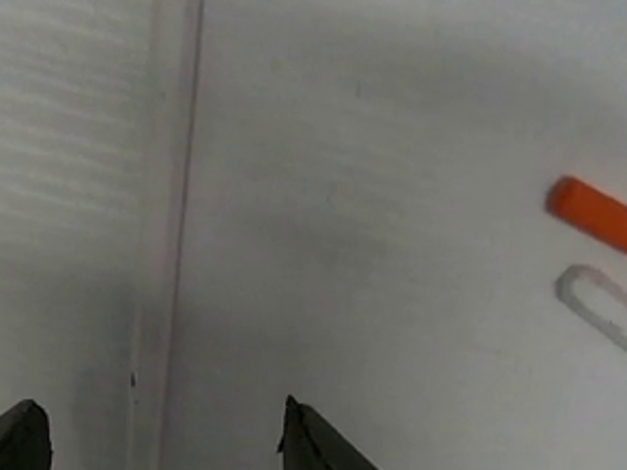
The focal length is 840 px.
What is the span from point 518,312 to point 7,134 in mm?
98

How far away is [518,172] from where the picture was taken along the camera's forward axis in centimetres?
15.3

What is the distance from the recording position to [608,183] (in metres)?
0.154

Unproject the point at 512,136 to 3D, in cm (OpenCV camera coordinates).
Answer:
(3.3, -1.6, 15.0)

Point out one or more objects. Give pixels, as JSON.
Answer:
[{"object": "clear pale chopstick", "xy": [170, 166]}]

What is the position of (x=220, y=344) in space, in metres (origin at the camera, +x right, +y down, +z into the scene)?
(-0.018, 0.021, 0.159)

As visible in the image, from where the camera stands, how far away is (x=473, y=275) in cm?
15.8

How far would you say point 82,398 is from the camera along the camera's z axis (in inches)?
6.35

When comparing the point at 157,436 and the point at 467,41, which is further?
the point at 157,436

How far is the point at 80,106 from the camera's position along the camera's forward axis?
5.65 inches

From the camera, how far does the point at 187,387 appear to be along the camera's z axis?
162mm

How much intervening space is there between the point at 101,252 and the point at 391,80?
0.059 meters

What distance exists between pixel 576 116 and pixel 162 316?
8.0 centimetres

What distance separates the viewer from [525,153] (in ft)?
0.497

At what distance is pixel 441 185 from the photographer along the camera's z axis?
6.00 inches

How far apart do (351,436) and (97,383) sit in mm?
52
